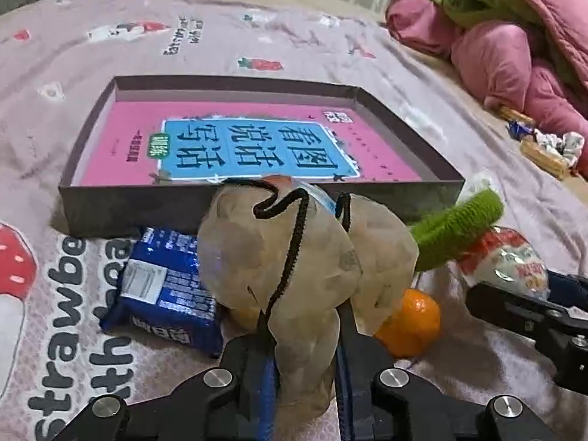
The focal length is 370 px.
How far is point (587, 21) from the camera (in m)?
0.578
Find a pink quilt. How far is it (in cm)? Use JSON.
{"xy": [560, 36], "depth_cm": 59.2}
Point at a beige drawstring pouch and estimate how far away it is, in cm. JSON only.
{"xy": [299, 256], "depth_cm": 9.4}
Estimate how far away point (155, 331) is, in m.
0.168
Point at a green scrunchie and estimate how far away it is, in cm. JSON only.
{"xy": [460, 220], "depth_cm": 19.3}
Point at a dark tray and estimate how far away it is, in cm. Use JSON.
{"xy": [126, 208], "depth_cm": 20.4}
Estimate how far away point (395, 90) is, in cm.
57.8
